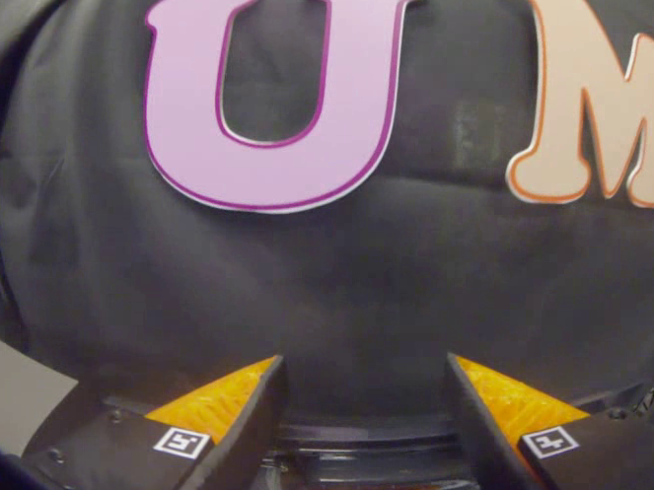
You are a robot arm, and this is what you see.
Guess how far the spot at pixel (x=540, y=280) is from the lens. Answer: Around 28.5 cm.
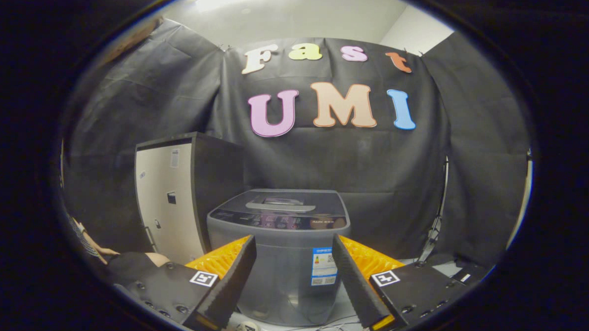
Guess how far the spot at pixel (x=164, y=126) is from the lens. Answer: Around 59.2 cm.
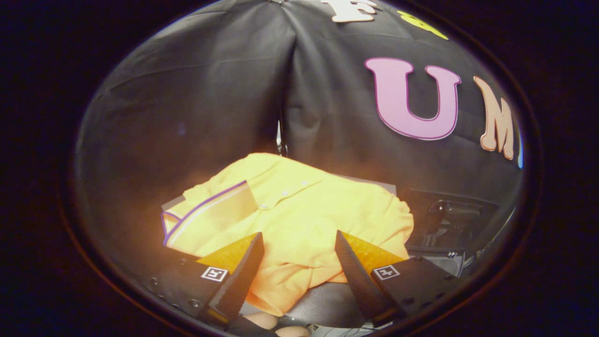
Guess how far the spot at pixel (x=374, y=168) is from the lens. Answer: Around 47.6 cm.
